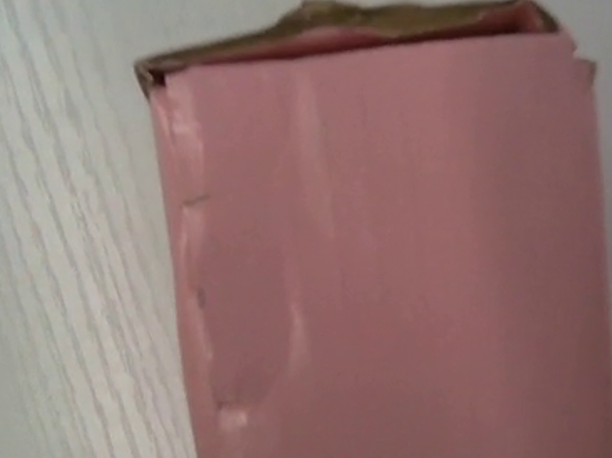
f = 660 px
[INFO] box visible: Yep
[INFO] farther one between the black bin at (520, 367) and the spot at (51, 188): Not in the image
